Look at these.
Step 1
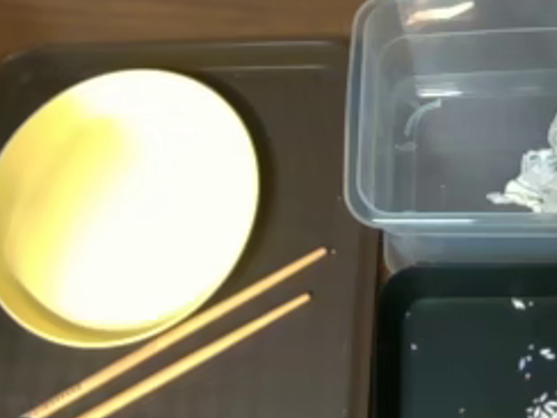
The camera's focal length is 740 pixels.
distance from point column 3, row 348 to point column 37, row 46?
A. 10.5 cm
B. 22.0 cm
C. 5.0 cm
B
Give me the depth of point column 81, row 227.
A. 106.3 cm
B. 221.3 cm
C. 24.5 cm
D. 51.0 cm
D
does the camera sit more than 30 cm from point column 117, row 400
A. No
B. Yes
B
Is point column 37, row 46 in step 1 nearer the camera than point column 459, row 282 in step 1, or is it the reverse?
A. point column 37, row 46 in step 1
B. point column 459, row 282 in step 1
B
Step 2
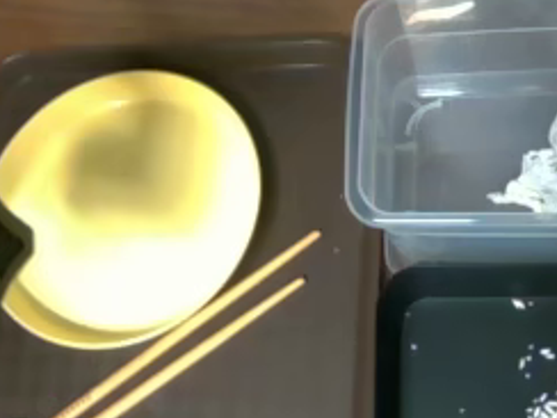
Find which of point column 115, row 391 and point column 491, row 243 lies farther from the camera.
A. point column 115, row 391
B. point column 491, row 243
A
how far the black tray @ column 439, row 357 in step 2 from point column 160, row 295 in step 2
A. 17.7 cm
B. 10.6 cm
A
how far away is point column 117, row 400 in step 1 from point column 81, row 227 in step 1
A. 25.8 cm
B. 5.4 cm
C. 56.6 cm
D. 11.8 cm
D
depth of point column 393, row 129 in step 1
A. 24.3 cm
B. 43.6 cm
B
